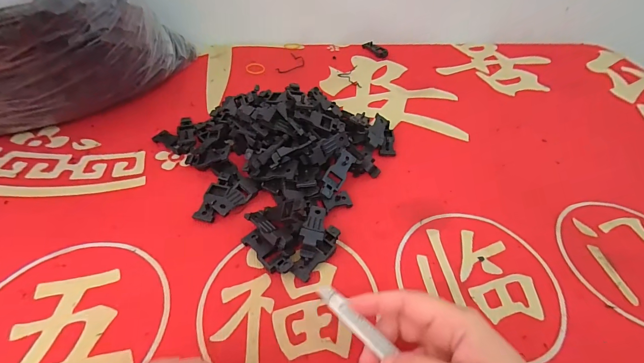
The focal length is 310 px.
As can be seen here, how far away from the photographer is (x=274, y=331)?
23.9 cm

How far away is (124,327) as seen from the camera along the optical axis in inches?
9.24

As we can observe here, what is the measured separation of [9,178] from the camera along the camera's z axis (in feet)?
1.06

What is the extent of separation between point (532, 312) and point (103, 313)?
1.116 feet

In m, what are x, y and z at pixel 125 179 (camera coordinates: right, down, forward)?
(-0.209, -0.002, 0.334)

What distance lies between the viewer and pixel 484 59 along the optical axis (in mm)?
586

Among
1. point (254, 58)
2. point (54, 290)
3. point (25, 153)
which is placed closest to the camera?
point (54, 290)

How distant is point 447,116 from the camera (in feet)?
1.49

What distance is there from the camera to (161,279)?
0.26 meters

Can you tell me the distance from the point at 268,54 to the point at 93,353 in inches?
18.08

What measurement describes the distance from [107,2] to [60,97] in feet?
0.38

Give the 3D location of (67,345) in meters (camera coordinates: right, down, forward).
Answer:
(-0.182, 0.117, 0.225)

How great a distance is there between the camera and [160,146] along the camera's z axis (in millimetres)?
368

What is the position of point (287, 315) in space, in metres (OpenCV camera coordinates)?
(-0.027, 0.106, 0.247)

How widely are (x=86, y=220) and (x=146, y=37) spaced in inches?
9.23

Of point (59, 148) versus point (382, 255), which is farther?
point (59, 148)

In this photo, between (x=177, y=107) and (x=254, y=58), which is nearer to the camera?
(x=177, y=107)

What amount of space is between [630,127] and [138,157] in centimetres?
72.2

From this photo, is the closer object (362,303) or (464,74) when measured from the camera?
(362,303)

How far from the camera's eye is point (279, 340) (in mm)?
235

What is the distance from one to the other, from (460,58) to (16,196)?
0.66 meters

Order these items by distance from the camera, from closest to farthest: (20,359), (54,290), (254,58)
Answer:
(20,359)
(54,290)
(254,58)

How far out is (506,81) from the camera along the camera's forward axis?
0.53 metres
